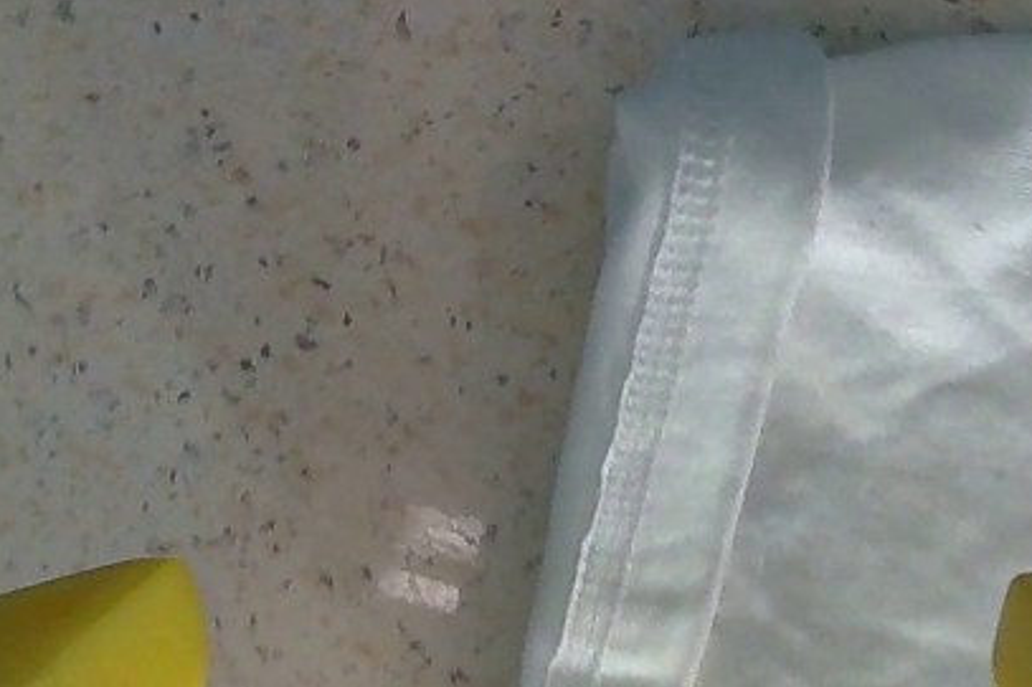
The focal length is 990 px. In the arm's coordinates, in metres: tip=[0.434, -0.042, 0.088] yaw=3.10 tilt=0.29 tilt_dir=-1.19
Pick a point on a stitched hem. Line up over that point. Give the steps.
Stitched hem: pixel (685, 313)
Where the gripper would land: (635, 453)
Offset right in the image ≈ 0.006 m
Offset up in the image ≈ 0.020 m
Image right, in the arm's axes = (cos(yaw), sin(yaw)) = (cos(3.10), sin(3.10)) = (-0.999, 0.042)
Image up, in the arm's axes = (-sin(yaw), cos(yaw)) = (-0.042, -0.999)
Move = offset right · image right + offset up · image up = 0.006 · (-0.999, 0.042) + 0.020 · (-0.042, -0.999) = (-0.007, -0.020) m
Target = tip + move = (0.434, -0.042) + (-0.007, -0.020) = (0.427, -0.062) m
Distance to move = √((-0.007)² + (-0.020)²) = 0.021 m
Lined up to begin with (within 0.02 m)? 0.021 ≥ 0.02, so no
